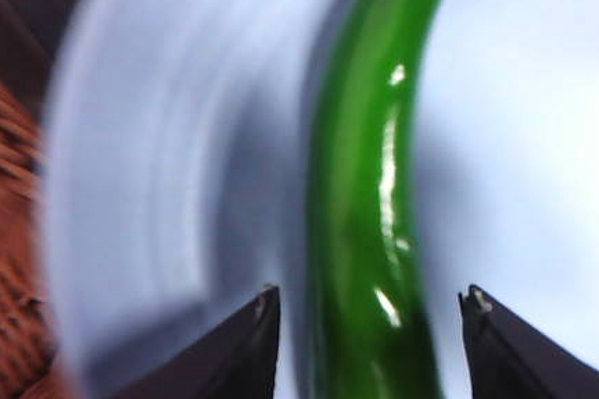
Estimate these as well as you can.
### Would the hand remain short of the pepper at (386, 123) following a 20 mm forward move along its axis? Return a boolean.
True

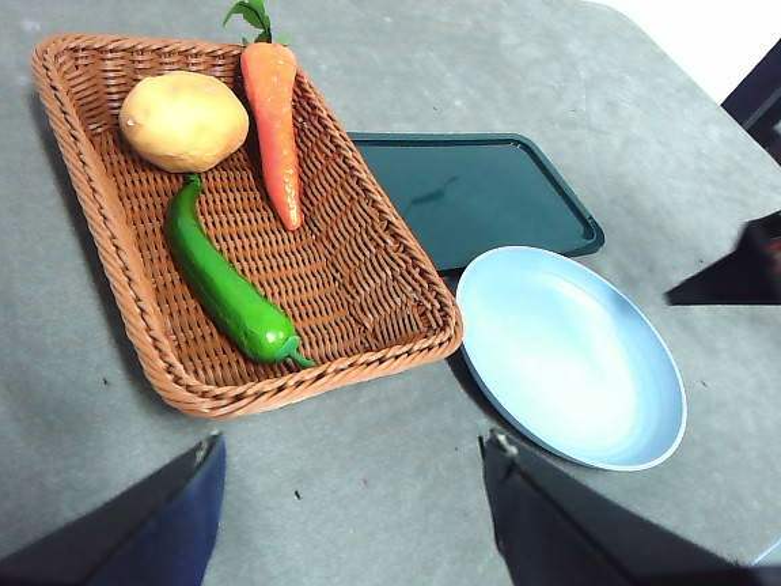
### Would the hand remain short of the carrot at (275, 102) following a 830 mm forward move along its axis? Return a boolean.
False

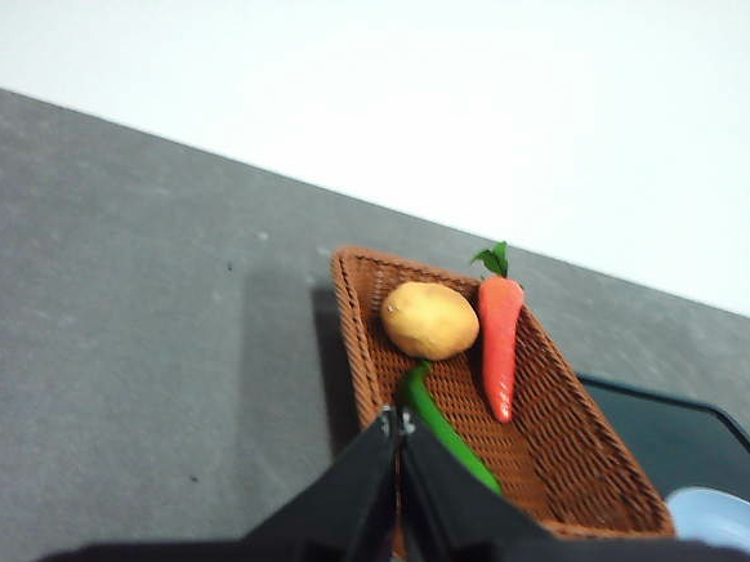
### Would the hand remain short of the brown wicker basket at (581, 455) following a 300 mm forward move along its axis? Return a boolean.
False

